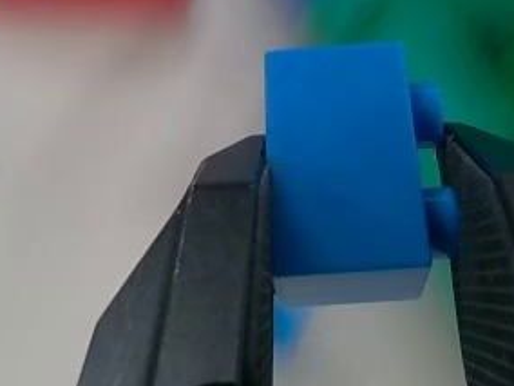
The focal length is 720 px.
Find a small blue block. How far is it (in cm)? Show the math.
Location: (341, 196)
Edges: (351, 45), (368, 302)
Apparent size = √((368 − 351)² + (302 − 45)²) = 258 px
True size ≈ 3.5 cm
Depth = focal length × true size / apparent size = 720 × 3.5 / 258 = 9.8 cm
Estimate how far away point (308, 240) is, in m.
0.088
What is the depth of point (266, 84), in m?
0.101
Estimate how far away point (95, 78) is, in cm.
21.2
